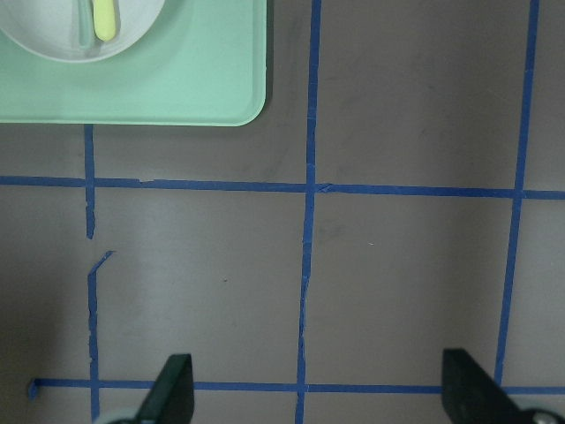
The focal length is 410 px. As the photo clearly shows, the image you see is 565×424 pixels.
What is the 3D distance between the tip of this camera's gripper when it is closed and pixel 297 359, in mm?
348

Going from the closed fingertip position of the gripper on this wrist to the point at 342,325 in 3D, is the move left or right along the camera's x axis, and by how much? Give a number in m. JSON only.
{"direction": "right", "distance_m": 0.057}

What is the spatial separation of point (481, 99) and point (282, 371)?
0.387 meters

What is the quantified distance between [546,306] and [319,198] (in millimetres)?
303

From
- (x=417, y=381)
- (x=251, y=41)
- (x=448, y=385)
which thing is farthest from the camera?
(x=417, y=381)

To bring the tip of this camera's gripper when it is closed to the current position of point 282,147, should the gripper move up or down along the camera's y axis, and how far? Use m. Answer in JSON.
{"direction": "up", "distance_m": 0.130}

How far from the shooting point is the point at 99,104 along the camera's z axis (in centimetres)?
44.2

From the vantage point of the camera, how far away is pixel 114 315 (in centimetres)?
47.6

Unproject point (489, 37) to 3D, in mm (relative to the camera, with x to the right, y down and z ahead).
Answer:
(224, -191, 444)

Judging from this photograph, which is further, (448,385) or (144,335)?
(144,335)

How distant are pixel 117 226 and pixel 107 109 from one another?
128mm

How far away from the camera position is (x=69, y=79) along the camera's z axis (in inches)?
17.22

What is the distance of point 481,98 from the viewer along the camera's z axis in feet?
1.484

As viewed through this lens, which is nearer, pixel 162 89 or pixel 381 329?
pixel 162 89

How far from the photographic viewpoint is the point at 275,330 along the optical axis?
1.584 ft

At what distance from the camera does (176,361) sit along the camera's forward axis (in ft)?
0.450

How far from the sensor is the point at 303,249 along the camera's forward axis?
1.544 feet

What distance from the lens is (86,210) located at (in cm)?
45.8

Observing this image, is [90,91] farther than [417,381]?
No

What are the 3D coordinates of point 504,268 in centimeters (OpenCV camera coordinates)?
(25.9, 6.4, 48.0)

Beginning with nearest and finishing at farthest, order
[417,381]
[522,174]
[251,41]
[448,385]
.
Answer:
1. [448,385]
2. [251,41]
3. [522,174]
4. [417,381]

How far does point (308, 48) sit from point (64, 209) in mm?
323

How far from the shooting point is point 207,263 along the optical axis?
1.542ft

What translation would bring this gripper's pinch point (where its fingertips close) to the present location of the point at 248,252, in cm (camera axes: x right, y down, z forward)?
(-5.2, -1.3, 30.9)

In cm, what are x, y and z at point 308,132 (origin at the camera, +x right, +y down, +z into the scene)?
(2.7, -9.0, 45.3)

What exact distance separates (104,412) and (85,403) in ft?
0.083

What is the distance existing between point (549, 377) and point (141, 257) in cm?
51.3
